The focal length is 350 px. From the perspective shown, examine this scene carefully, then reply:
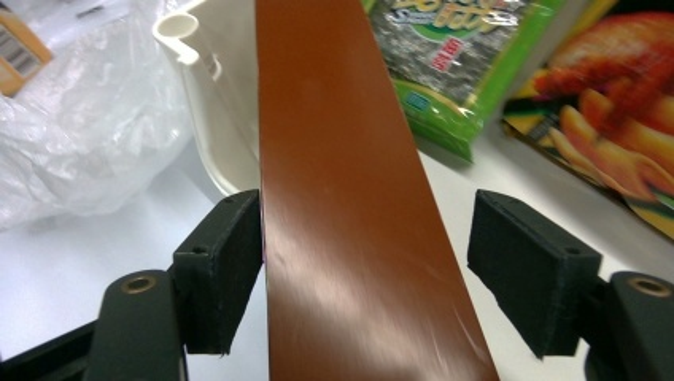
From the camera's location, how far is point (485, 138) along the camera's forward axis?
8.01 inches

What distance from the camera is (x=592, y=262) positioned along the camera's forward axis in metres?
0.064

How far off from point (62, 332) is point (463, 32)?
0.249m

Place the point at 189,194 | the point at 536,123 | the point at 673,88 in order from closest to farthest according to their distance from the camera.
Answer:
the point at 673,88 < the point at 536,123 < the point at 189,194

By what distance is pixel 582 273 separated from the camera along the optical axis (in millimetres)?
65

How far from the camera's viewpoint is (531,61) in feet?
0.567

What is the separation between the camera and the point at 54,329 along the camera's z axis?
160mm

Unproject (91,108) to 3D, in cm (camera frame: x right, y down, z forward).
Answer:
(-11.9, -4.0, 16.7)

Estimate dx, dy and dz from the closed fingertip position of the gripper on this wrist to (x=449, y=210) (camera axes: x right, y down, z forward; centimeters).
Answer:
(5.0, 0.4, 6.8)

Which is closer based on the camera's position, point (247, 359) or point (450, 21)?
point (247, 359)

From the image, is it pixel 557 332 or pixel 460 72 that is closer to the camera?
pixel 557 332

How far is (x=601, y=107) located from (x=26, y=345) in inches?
10.73

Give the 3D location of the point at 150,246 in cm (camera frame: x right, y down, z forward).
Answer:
(-9.7, 3.0, 17.9)

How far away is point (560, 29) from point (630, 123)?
62 millimetres

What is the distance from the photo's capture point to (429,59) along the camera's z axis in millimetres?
189

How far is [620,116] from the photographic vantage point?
0.137m

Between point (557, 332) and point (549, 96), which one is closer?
point (557, 332)

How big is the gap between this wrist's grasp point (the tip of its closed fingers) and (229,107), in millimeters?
92

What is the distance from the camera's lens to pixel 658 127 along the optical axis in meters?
0.129

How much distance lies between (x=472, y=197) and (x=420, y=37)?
0.094 metres

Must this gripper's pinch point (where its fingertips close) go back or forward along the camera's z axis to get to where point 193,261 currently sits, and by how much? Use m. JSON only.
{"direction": "back", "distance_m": 0.049}

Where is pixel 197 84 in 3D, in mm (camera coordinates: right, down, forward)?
(-55, -42, 137)

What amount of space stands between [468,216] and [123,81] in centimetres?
18.5

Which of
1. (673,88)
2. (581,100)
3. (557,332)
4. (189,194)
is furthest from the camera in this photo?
(189,194)

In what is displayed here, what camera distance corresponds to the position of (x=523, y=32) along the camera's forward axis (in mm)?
171

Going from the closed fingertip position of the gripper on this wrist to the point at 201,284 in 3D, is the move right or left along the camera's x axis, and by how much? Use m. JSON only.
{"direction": "left", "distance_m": 0.034}

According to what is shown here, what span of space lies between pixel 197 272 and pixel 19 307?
0.552 ft
